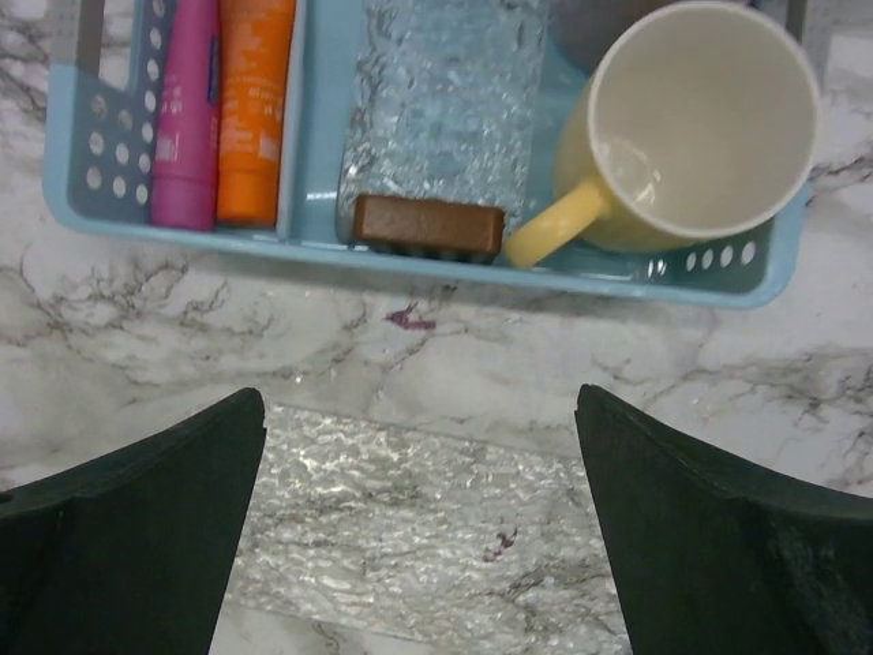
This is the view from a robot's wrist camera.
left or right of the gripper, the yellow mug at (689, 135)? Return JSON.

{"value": "right"}

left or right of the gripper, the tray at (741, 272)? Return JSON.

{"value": "right"}

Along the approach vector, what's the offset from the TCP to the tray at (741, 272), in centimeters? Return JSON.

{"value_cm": 8}

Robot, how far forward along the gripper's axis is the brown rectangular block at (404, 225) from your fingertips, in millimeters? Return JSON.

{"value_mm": 84}

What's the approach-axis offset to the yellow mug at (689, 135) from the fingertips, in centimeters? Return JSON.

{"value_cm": 14}

